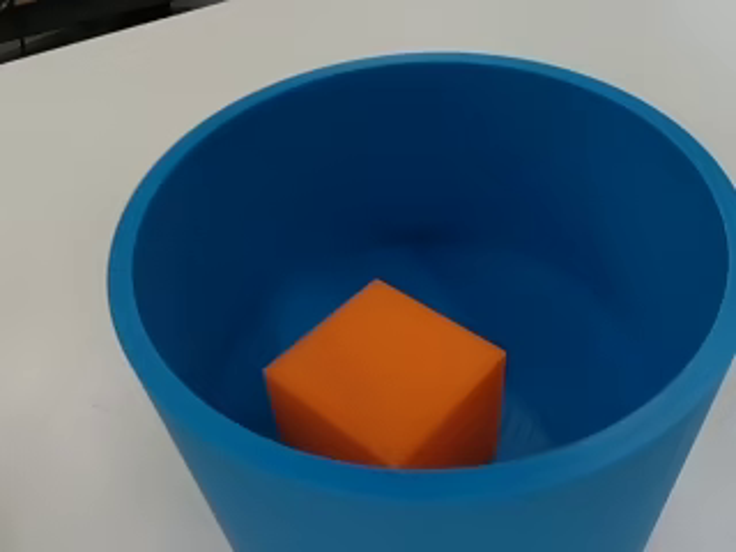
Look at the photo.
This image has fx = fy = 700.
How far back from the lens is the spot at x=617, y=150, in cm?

approximately 22.0 cm

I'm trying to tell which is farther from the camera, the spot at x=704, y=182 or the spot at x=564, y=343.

the spot at x=564, y=343

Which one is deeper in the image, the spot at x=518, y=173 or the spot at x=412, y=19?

the spot at x=412, y=19

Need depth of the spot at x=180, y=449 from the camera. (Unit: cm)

approximately 17.8 cm

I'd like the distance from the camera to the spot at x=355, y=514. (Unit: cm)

approximately 14.4 cm

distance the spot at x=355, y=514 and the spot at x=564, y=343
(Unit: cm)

approximately 14.2 cm

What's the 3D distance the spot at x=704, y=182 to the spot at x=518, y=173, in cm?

approximately 7.6 cm

